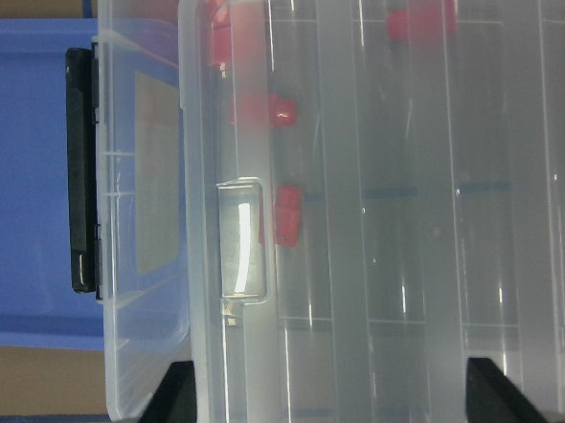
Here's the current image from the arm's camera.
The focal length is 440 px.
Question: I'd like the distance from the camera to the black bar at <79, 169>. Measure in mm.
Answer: 313 mm

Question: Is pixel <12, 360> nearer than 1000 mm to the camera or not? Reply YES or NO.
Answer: YES

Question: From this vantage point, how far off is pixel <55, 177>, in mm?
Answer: 473 mm

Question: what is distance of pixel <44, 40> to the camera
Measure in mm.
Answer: 452 mm

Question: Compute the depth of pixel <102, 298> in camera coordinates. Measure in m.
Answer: 0.31 m

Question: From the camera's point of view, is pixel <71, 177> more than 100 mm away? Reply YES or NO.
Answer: YES

